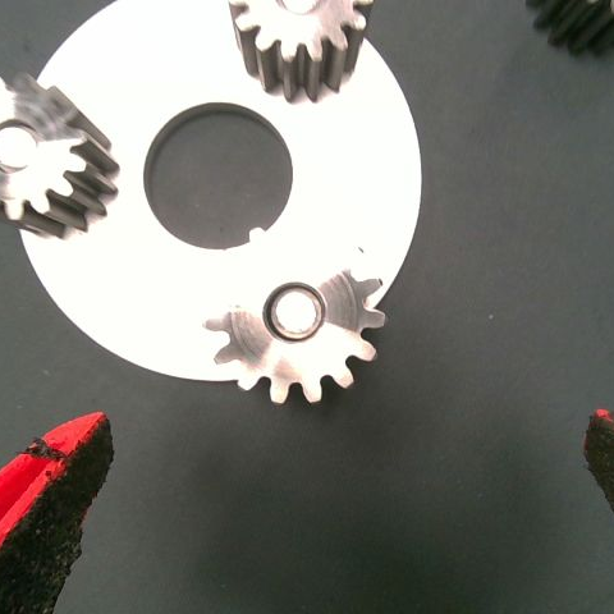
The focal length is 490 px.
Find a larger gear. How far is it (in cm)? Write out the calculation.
Pixel: (294, 333)
Edges: (287, 282), (319, 400)
Size in pixels = √((319 - 287)² + (400 - 282)²) = 122 px
True size ≈ 3.4 cm
Depth = focal length × true size / size in pixels = 490 × 3.4 / 122 = 13.7 cm
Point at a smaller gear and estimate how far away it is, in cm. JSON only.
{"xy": [36, 166], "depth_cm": 14.0}
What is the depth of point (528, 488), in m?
0.174
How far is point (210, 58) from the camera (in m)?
0.169
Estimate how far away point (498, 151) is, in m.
0.179
